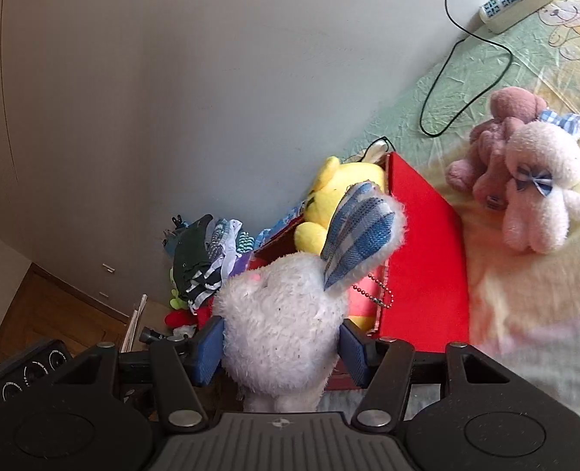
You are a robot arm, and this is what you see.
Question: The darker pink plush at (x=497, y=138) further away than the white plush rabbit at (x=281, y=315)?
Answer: yep

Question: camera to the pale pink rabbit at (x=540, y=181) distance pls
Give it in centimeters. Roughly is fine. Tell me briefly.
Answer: It's about 21 cm away.

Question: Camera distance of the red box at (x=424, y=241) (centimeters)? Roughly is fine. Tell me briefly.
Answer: The camera is 26 cm from the red box at (x=424, y=241).

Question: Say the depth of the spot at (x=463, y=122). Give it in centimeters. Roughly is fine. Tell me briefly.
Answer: 41 cm.

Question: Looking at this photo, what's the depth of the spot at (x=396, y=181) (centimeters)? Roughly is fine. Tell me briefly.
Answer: Its depth is about 27 cm.

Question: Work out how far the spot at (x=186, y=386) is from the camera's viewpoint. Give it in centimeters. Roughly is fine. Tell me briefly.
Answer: About 7 cm from the camera.

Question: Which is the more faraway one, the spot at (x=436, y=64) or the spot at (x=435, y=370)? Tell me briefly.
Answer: It's the spot at (x=436, y=64).

